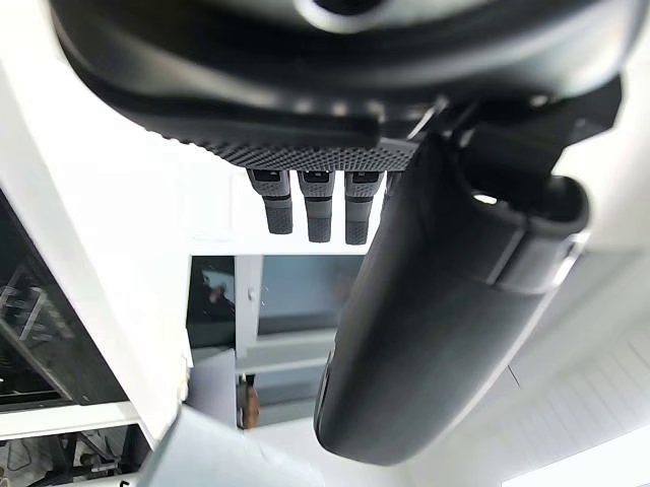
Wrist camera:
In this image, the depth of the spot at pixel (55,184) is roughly 24.4 centimeters.
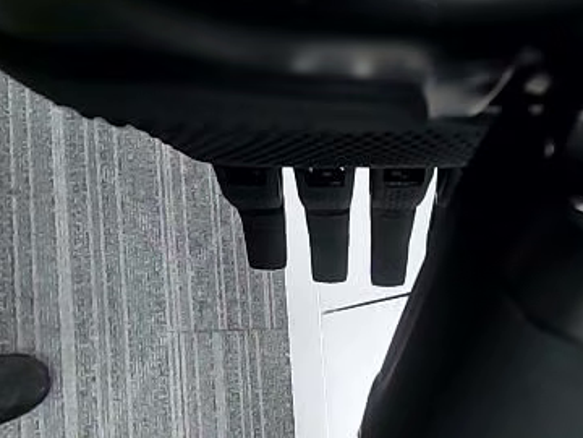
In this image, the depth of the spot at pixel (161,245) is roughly 63.2 centimeters.
